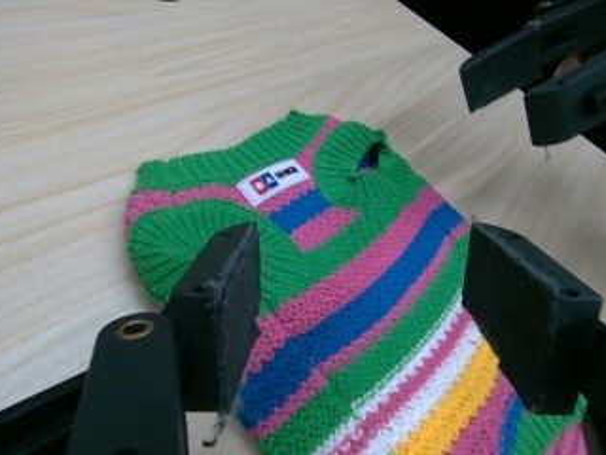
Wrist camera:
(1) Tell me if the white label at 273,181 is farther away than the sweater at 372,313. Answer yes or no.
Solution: Yes.
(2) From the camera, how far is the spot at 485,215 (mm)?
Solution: ~250 millimeters.
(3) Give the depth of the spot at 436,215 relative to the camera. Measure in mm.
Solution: ~214 millimeters.
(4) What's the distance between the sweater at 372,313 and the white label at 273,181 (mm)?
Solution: ~77 millimeters.
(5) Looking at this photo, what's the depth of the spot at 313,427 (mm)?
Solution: ~138 millimeters.
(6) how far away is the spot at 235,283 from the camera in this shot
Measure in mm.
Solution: ~82 millimeters.
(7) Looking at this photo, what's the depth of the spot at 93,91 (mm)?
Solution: ~215 millimeters.
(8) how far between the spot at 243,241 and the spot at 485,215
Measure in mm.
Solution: ~203 millimeters.
